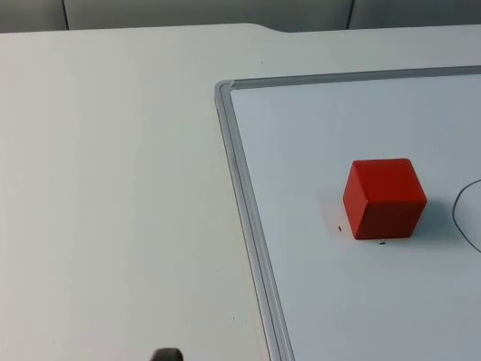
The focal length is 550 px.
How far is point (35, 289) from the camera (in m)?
0.45
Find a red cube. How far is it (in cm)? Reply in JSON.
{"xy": [385, 198], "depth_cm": 44.7}
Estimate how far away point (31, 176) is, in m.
0.54
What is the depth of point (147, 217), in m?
0.51
